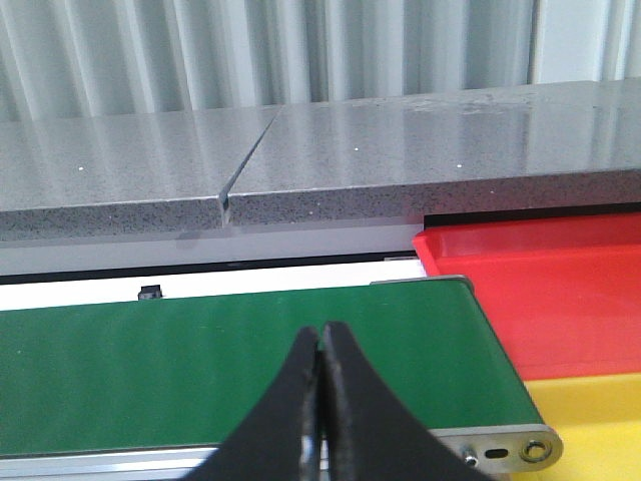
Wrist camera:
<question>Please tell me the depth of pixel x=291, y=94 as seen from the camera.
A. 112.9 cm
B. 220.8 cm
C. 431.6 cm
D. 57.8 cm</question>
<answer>A</answer>
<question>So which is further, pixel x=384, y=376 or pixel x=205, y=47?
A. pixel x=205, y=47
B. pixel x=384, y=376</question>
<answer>A</answer>
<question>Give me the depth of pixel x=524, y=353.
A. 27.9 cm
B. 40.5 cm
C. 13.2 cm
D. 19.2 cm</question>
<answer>B</answer>
